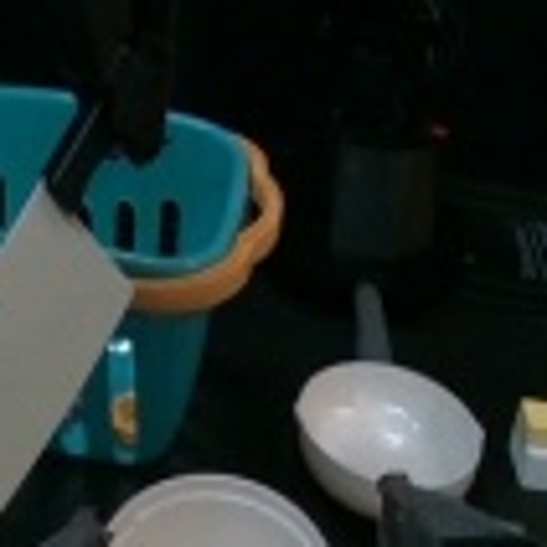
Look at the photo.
What's the z-distance of the white bowl at column 379, row 425 from the camera? Round it.
roughly 58 centimeters
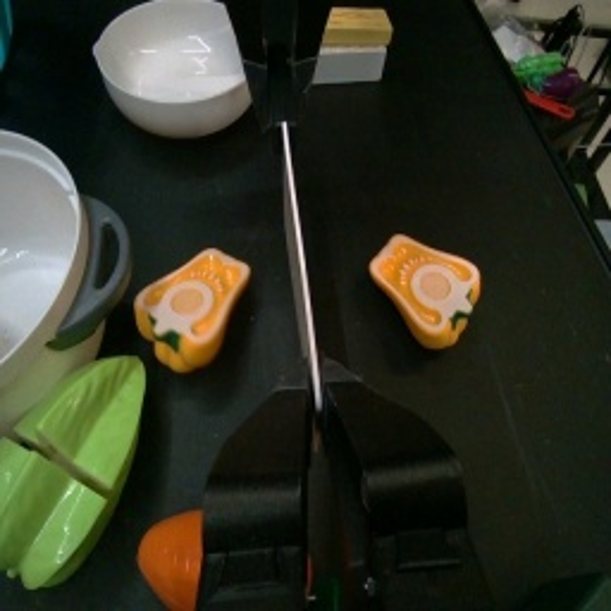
What's the z-distance of the white bowl at column 173, row 60 from the camera? Round it.
roughly 34 centimeters
